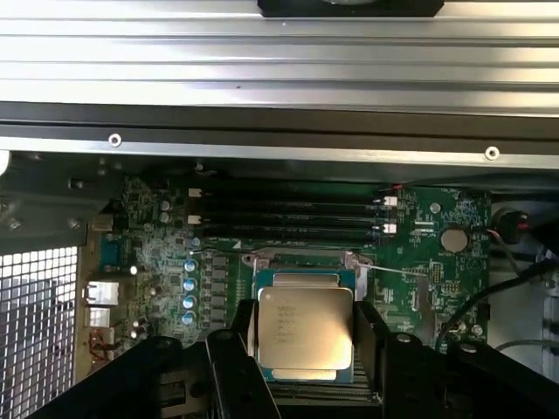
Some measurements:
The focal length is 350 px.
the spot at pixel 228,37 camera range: 310 mm.
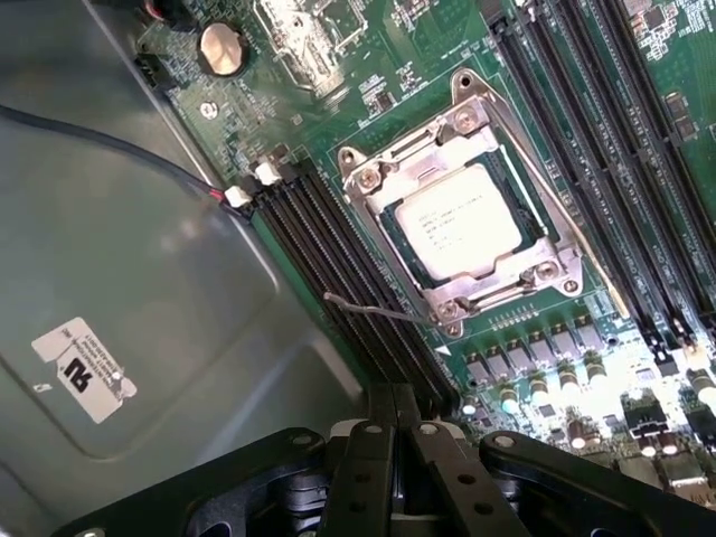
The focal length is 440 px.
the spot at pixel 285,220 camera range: 215 mm.
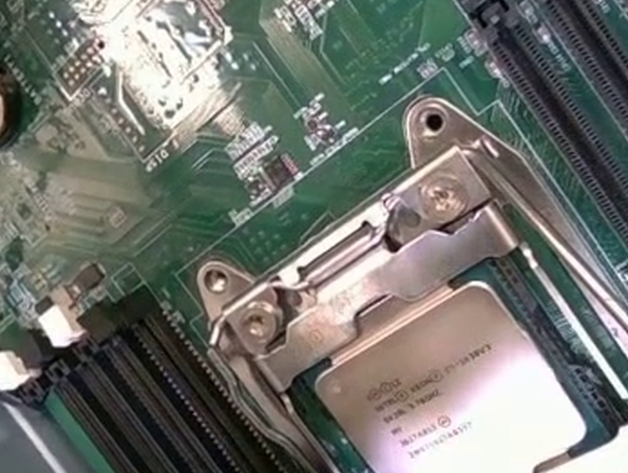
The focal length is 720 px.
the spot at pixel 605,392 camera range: 140 mm.
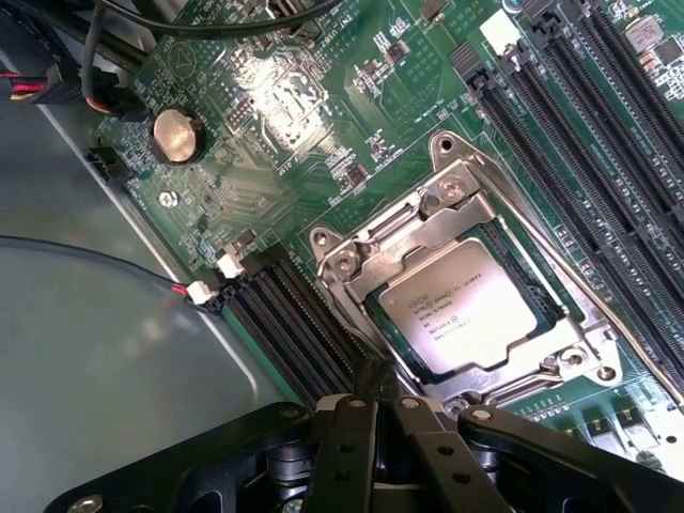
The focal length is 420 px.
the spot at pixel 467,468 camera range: 77 mm.
